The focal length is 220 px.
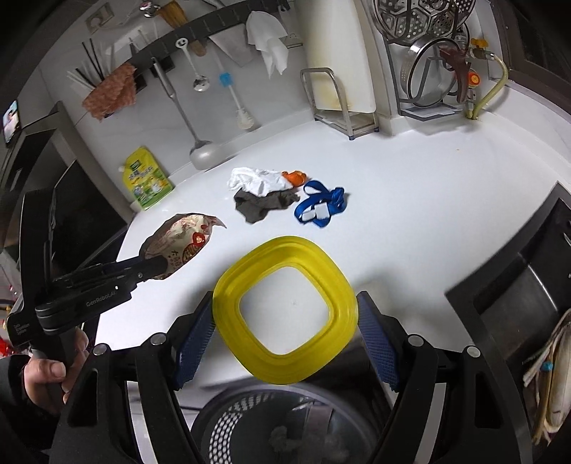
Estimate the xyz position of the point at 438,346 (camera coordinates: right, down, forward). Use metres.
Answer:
(0.138, 0.093, 0.147)

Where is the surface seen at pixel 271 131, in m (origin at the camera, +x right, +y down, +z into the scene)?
(-0.046, -0.329, 0.582)

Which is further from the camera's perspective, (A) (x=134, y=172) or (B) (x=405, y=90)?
(A) (x=134, y=172)

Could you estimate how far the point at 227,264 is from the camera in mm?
303

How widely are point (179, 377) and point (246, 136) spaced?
24.84 inches

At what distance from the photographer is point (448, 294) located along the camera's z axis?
0.173 metres

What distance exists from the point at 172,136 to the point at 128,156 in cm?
16.1

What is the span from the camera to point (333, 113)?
495 millimetres

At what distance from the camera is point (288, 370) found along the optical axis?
102 mm

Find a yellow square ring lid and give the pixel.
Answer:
(285, 307)

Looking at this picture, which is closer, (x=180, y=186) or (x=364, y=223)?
(x=364, y=223)

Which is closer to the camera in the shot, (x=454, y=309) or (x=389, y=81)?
(x=454, y=309)

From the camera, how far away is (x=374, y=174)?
32.8cm

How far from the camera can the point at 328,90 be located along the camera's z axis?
1.347 feet

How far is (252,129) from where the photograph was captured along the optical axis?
570mm

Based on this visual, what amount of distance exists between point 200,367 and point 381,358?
0.217 m

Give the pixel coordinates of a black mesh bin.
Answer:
(285, 428)

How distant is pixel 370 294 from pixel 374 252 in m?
0.053

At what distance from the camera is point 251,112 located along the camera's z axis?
1.756 feet

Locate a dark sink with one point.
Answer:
(528, 285)
